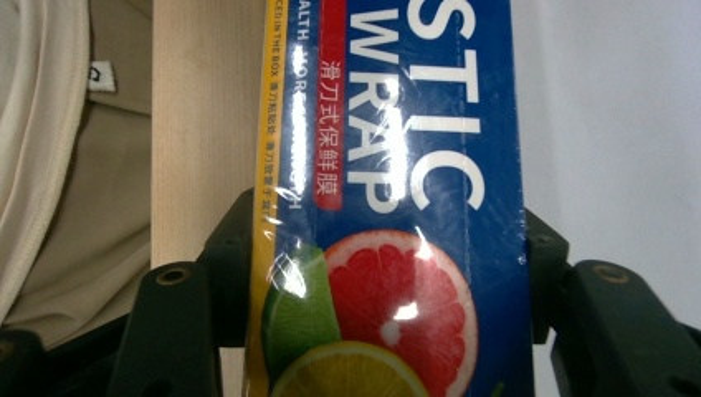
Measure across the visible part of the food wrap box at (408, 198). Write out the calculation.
True size ≈ 5.3 cm
Edge pixels: (255, 198), (521, 198)
Size in pixels = 521 − 255 = 266 px
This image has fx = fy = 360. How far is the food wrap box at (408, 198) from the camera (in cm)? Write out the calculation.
Depth = focal length × true size ÷ size in pixels = 360 × 5.3 ÷ 266 = 7.2 cm
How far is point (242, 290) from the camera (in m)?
0.074
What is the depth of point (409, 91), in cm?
7.5
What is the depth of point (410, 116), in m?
0.074
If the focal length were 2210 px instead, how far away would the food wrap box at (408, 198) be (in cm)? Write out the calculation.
Depth = focal length × true size ÷ size in pixels = 2210 × 5.3 ÷ 266 = 44.0 cm
